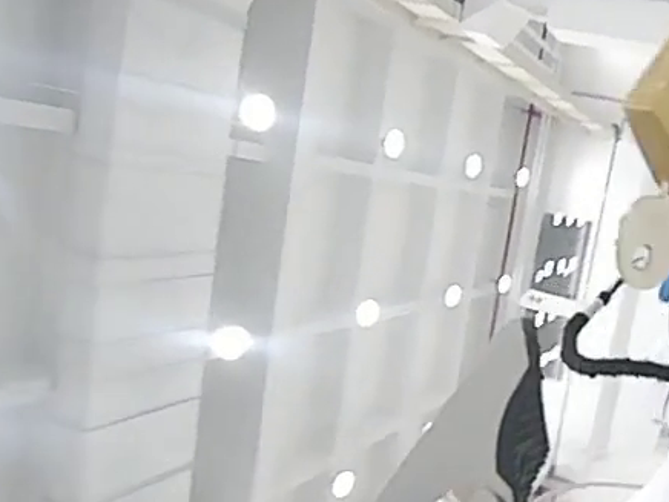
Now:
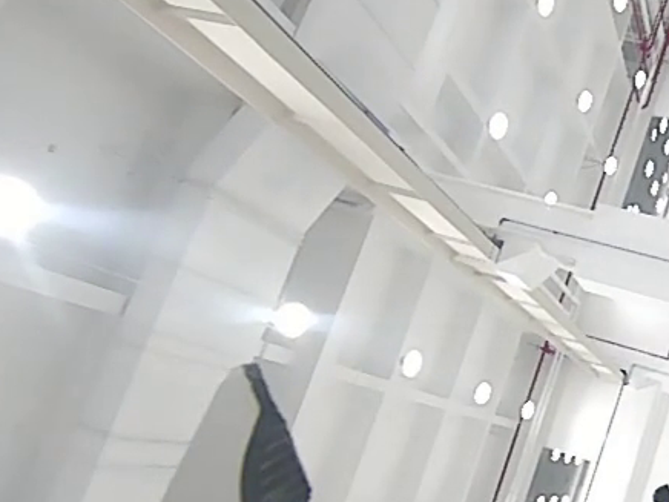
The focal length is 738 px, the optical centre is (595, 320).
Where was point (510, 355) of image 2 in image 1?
[495, 122]
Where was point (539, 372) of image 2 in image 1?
[528, 136]
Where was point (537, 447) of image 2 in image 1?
[538, 213]
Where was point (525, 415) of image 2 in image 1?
[520, 182]
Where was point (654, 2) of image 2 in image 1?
out of view
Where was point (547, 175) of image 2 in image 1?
out of view
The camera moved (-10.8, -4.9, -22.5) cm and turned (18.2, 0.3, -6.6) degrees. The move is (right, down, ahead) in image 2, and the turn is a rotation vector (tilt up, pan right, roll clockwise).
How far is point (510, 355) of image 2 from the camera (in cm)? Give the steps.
Same point in image 1: (495, 122)
Lens distortion: small
Corrected for the turn = (495, 122) rotated by (-18.2, -0.3, 6.6) degrees = (504, 350)
Shift in x = 504 - 510 = -6 px, too small to triangulate
Depth by eye ≈ 736.2 cm
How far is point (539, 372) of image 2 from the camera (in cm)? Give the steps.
Same point in image 1: (528, 136)
Lens distortion: small
Corrected for the turn = (528, 136) rotated by (-18.2, -0.3, 6.6) degrees = (534, 367)
Shift in x = 534 - 539 = -5 px, too small to triangulate
Depth by eye ≈ 755.2 cm
